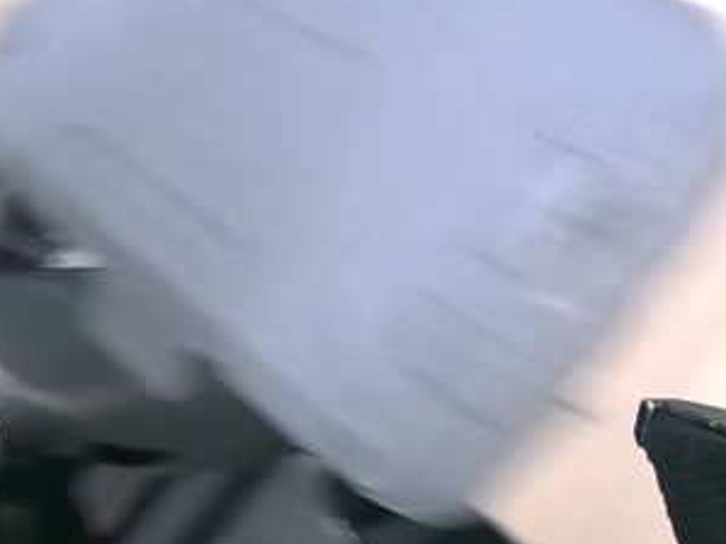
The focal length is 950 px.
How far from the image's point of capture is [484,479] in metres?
0.200

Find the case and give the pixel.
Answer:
[418, 224]

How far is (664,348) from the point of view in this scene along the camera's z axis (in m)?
0.206

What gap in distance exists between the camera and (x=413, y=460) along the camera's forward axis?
19.6 cm

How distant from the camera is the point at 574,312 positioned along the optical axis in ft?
0.637

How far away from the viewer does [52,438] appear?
0.411 m

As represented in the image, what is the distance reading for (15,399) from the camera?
397 mm

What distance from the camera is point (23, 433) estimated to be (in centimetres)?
40.2

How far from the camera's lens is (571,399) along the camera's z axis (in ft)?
0.682
